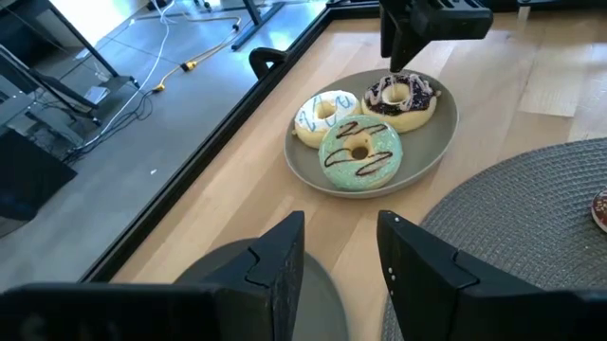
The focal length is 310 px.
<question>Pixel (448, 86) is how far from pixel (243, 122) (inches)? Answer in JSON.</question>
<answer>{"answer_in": 11.2}</answer>
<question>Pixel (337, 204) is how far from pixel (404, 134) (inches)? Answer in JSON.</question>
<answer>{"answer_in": 4.3}</answer>
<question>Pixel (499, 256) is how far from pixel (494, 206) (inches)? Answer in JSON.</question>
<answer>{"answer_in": 1.7}</answer>
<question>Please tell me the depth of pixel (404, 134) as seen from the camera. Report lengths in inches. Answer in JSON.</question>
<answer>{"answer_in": 13.3}</answer>
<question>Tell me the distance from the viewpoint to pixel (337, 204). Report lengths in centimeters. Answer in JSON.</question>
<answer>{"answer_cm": 31.6}</answer>
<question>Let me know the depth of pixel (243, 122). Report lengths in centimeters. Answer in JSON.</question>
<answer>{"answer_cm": 46.4}</answer>
